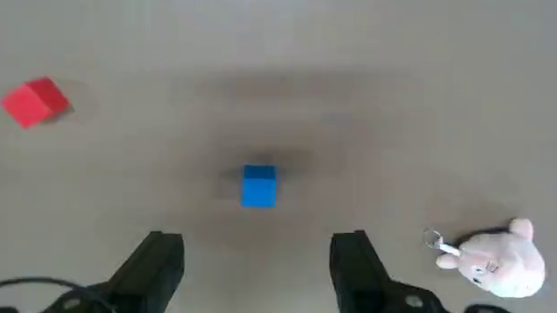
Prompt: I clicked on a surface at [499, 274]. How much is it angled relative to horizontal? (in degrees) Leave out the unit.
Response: 42

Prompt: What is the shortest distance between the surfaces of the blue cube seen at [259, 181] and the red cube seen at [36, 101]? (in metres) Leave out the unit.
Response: 0.195

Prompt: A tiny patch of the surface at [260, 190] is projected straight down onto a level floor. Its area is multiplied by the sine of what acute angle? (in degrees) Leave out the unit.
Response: 78

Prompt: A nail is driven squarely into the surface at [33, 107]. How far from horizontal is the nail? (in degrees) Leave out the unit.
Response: 88

